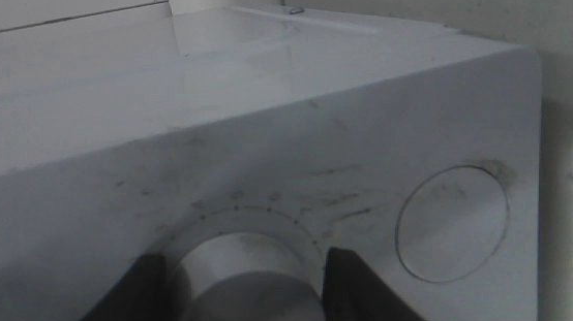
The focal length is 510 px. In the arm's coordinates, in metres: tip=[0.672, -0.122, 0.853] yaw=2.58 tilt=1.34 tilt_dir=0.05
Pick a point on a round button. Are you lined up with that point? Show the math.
Round button: at (453, 222)
Spot straight below the gripper: (242, 290)
Gap right in the picture: about -0.007 m, ignoring height (the point only appears right of the landing spot because of the viewpoint)
Gap up in the picture: about -0.013 m, ignoring height (the point only appears above the landing spot because of the viewpoint)
Picture right, in the arm's axes = (cos(yaw), sin(yaw)) = (cos(2.58), sin(2.58)) = (-0.846, 0.533)
Picture up, in the arm's axes = (-sin(yaw), cos(yaw)) = (-0.533, -0.846)
Move = gap right * picture right + gap up * picture up = -0.007 * (-0.846, 0.533) + (-0.013) * (-0.533, -0.846) = (0.013, 0.007) m
Target = tip + move = (0.672, -0.122) + (0.013, 0.007) = (0.685, -0.115) m
Distance to move = sqrt(0.013^2 + 0.007^2) = 0.015 m
Lined up (within 0.02 m)? 0.015 < 0.02, so yes
